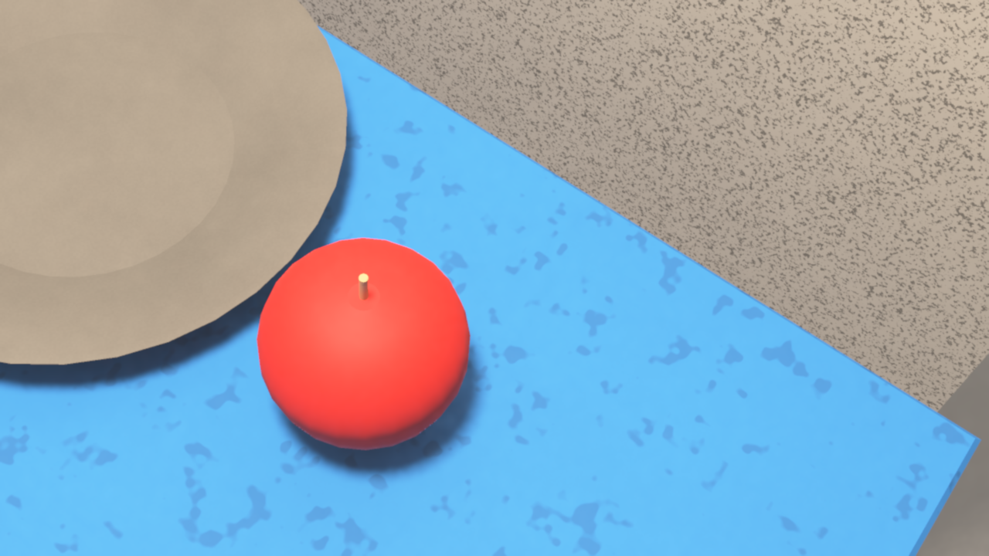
Input: Can you tell if point (824, 191) is closer to the camera than point (19, 398)?
Output: nope
Input: Straight-line distance, point (327, 239) to point (19, 398)?
Output: 10.5 cm
Input: Compare point (711, 66) with point (327, 239): which one is closer to the camera?
Output: point (327, 239)
Input: Please report the distance between the lens and point (141, 62).
Output: 46.7 cm
Input: Is point (833, 378) more than 18 cm from where the picture was taken?
Output: yep
